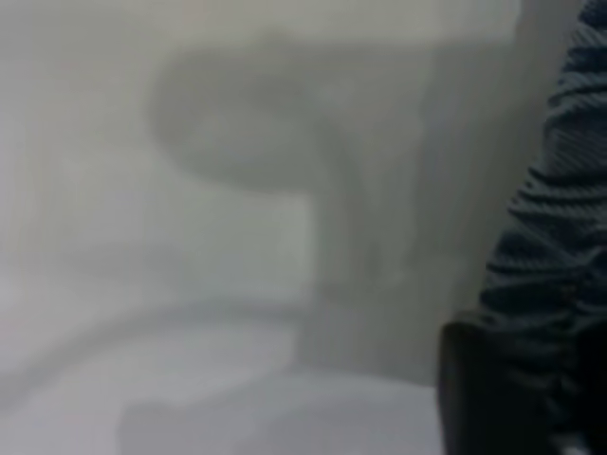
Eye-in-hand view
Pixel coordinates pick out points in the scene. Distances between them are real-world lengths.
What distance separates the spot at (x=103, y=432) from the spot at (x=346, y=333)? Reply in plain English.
Straight-line distance, the spot at (x=103, y=432) to the spot at (x=346, y=333): 4.8 centimeters.
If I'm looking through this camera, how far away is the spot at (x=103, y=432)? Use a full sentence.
Seen from the camera, the spot at (x=103, y=432) lies at a depth of 10.7 centimeters.
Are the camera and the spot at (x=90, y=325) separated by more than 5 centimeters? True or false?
true
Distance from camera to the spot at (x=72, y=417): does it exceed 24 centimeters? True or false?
false
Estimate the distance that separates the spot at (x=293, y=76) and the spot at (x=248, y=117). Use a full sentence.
From the spot at (x=293, y=76) to the spot at (x=248, y=117) it is 1.1 centimeters.
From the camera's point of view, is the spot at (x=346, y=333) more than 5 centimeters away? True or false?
true
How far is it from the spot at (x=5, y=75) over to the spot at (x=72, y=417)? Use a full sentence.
The distance of the spot at (x=5, y=75) from the spot at (x=72, y=417) is about 6.3 centimeters.
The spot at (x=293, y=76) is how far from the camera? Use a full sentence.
The range from the camera to the spot at (x=293, y=76) is 10.5 centimeters.
